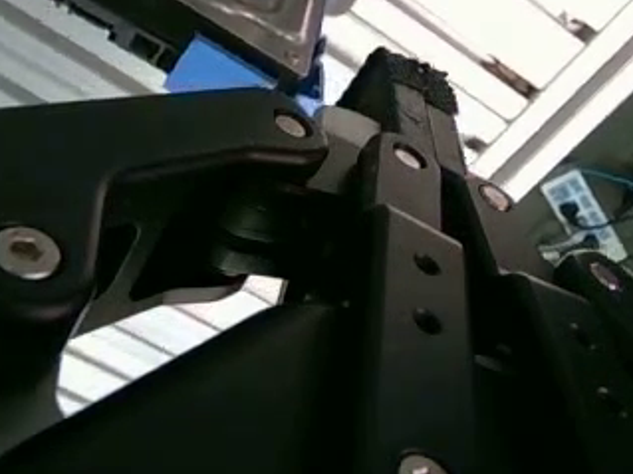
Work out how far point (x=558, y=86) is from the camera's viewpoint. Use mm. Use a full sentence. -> From the viewpoint of this photo, point (x=558, y=86) is 384 millimeters away.
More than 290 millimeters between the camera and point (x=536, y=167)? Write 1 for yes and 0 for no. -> 1
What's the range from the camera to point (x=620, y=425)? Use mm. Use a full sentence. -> Relative to the camera, point (x=620, y=425) sits at a depth of 82 millimeters.
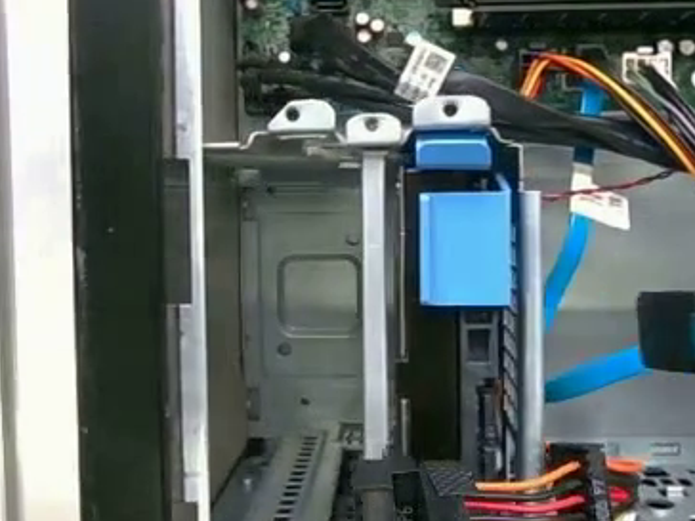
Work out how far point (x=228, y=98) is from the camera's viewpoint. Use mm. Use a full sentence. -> From the viewpoint of this photo, point (x=228, y=98) is 289 millimeters away.
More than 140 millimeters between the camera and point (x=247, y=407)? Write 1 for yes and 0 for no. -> 1
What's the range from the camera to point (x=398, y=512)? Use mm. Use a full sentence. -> Relative to the camera, point (x=398, y=512) sits at a depth of 148 millimeters.
